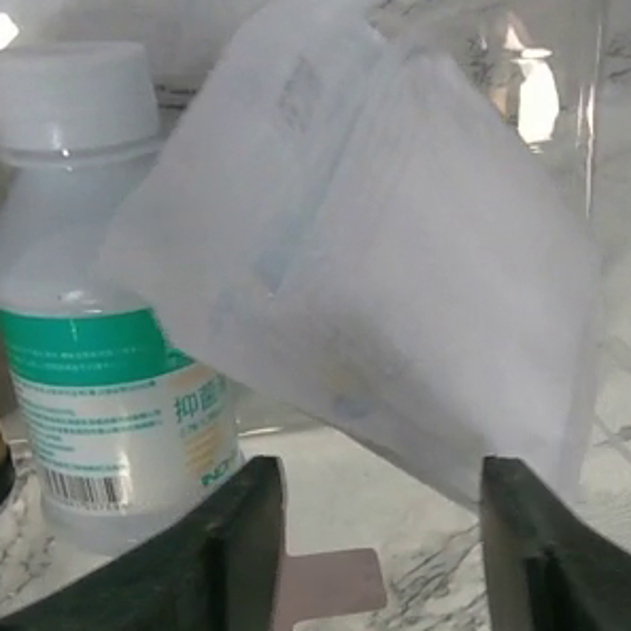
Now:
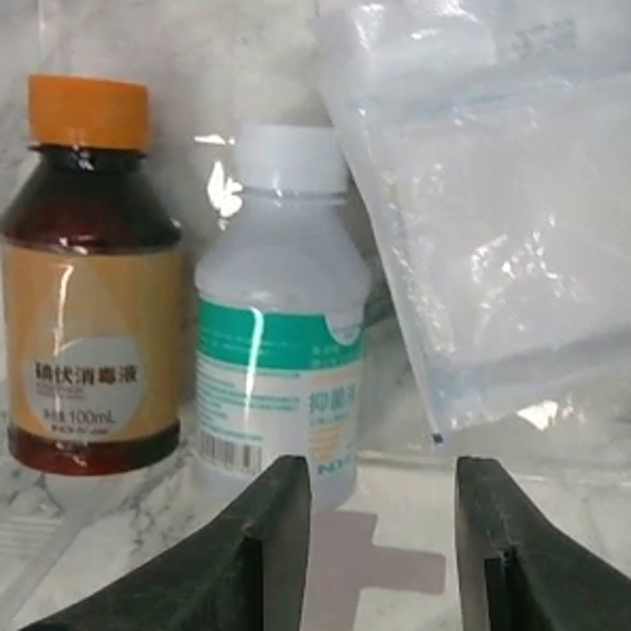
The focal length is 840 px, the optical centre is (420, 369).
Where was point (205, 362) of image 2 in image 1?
[24, 386]
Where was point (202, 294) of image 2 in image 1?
out of view
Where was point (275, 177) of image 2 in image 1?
[54, 131]
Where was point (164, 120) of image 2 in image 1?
out of view
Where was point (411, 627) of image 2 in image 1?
hidden
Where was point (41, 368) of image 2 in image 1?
out of view
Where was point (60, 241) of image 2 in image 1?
out of view
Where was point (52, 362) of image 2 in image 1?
out of view
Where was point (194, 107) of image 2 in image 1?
out of view
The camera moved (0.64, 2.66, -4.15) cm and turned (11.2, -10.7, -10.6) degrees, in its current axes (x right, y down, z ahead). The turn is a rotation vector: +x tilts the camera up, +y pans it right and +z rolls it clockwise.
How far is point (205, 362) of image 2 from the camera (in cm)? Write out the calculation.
Match in image 1: (24, 386)
Lens distortion: small
Without the rotation = (24, 386) rotated by (-11.2, 10.7, 10.6) degrees = (186, 490)
Disparity in y = 490 - 362 = 128 px
Pixels from centre = 490 - 369 = 121 px
Depth = (focal length * move down - pixels from centre * move ahead) / disparity = (840 * 2.66 - 121 * (-4.15)) / 128 = (2234.4 - (-502.15)) / 128 = 2736.55 / 128 = 21.4 cm
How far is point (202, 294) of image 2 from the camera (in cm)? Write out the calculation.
Match in image 1: out of view, so can't triangulate
Depth ≈ 20.9 cm
